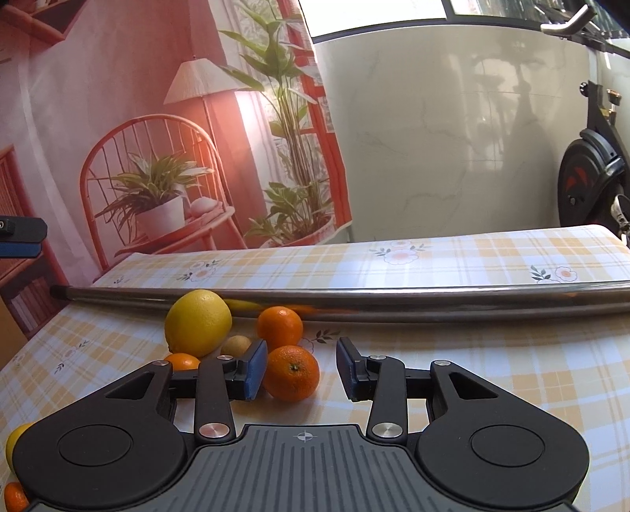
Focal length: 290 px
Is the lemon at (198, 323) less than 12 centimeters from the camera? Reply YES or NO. NO
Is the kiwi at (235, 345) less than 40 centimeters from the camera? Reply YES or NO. YES
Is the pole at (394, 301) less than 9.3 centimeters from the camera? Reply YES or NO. NO
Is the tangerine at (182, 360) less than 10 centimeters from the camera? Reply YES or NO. NO
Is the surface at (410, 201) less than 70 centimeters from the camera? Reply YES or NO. NO
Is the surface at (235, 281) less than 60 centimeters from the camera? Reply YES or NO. YES
